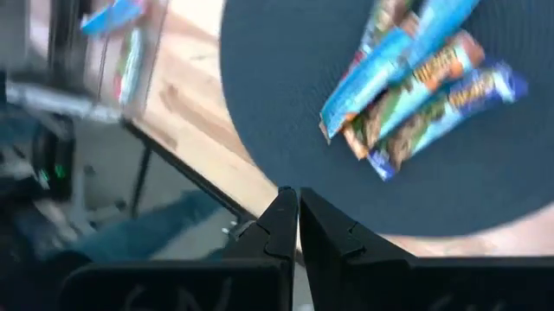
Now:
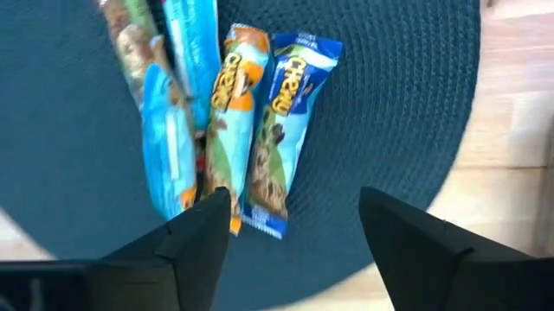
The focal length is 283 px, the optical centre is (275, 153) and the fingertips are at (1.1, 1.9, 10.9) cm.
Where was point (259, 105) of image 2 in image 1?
[439, 91]
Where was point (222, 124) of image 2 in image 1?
[409, 88]
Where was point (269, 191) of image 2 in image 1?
[402, 146]
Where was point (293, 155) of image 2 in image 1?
[434, 136]
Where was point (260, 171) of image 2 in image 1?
[406, 131]
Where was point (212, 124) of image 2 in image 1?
[403, 83]
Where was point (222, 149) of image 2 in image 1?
[395, 103]
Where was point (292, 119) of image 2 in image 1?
[455, 114]
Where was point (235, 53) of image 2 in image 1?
[453, 53]
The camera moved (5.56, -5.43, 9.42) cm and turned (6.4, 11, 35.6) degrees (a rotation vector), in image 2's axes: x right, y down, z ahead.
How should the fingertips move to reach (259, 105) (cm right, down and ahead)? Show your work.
In image 1: (439, 91)
Lens distortion: small
Without the rotation = (439, 91) rotated by (-6.4, -11, -35.6) degrees = (323, 65)
Shift in x = 323 - 259 = 64 px
Pixels from centre = 323 - 275 = 48 px
Depth = (focal length × move right - pixels from centre × move ahead) / shift = (283 × 5.56 - 48 × 9.42) / 64 = (1573.48 - 452.16) / 64 = 1121.32 / 64 = 17.5 cm
Right of the camera = (x - centre x) × depth / focal length = (259 - 275) × 17.5 / 283 = -1.0 cm
Down from the camera = (y - centre y) × depth / focal length = (105 - 153) × 17.5 / 283 = -3.0 cm
From the fingertips = (right, down, depth) - fingertips = (-1.0, -3.0, 17.5) - (1.1, 1.9, 10.9) = (-2.1, -4.9, 6.6) cm
Between the fingers? no
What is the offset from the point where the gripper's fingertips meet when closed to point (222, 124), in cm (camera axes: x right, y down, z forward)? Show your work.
In image 1: (409, 88)
Lens distortion: small
Without the rotation = (409, 88) rotated by (-6.4, -11, -35.6) degrees = (300, 77)
Shift in x = 300 - 222 = 78 px
Pixels from centre = 300 - 275 = 25 px
Depth = (focal length × move right - pixels from centre × move ahead) / shift = (283 × 5.56 - 25 × 9.42) / 78 = (1573.48 - 235.5) / 78 = 1337.98 / 78 = 17.2 cm
Right of the camera = (x - centre x) × depth / focal length = (222 - 275) × 17.2 / 283 = -3.2 cm
Down from the camera = (y - centre y) × depth / focal length = (124 - 153) × 17.2 / 283 = -1.8 cm
From the fingertips = (right, down, depth) - fingertips = (-3.2, -1.8, 17.2) - (1.1, 1.9, 10.9) = (-4.3, -3.7, 6.3) cm
Between the fingers? no
